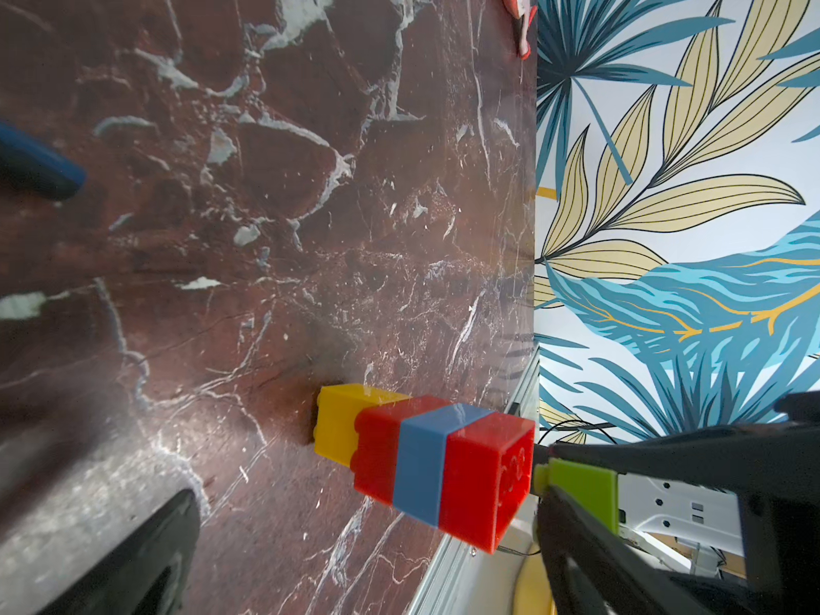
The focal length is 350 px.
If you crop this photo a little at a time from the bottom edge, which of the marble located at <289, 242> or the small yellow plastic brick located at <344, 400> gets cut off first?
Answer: The small yellow plastic brick
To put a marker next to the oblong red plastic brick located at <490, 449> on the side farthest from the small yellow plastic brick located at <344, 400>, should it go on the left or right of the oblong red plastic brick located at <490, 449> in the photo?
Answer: Right
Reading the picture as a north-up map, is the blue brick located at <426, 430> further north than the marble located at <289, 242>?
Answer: No
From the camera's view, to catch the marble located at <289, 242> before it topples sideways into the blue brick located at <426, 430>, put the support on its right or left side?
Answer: Right
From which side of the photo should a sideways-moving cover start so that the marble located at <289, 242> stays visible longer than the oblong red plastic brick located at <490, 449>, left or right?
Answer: Right
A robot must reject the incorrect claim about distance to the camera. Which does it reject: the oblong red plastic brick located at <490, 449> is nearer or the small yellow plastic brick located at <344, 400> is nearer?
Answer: The small yellow plastic brick is nearer
